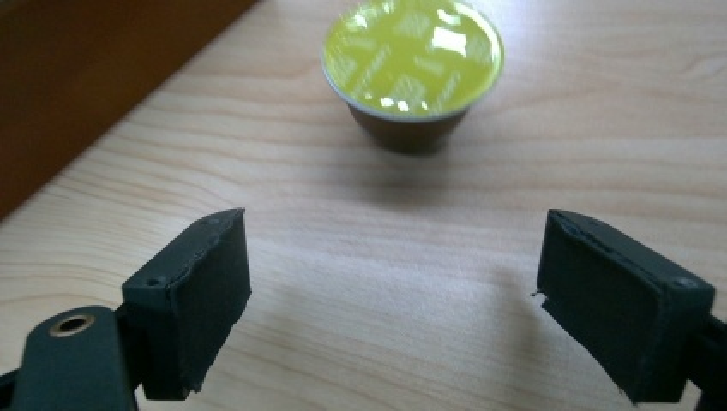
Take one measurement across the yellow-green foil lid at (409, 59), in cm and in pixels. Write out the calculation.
Real size ~ 5.2 cm
Edges: (323, 59), (503, 59)
Apparent size = 503 - 323 = 180 px
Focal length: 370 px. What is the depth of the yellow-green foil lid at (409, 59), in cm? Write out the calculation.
Depth = focal length * real size / apparent size = 370 * 5.2 / 180 = 10.7 cm
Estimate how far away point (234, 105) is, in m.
0.153
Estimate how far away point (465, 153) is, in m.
0.135
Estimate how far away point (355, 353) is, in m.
0.105
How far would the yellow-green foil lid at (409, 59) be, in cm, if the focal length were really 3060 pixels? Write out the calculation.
Depth = focal length * real size / apparent size = 3060 * 5.2 / 180 = 88.4 cm
